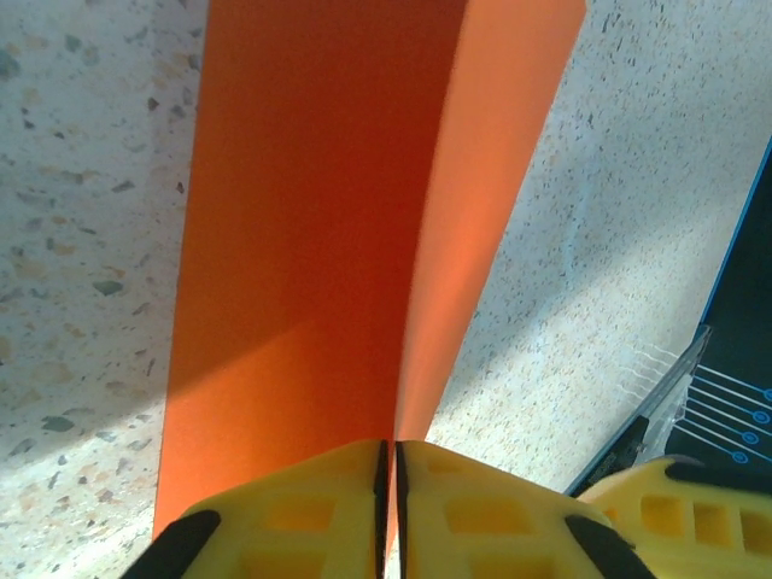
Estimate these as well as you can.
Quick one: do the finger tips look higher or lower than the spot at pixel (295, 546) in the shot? higher
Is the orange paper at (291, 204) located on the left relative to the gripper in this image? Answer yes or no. yes
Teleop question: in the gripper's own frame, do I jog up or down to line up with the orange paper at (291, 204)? up
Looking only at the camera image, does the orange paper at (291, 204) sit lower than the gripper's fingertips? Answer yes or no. no
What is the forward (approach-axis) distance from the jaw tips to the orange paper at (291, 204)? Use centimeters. 2.2
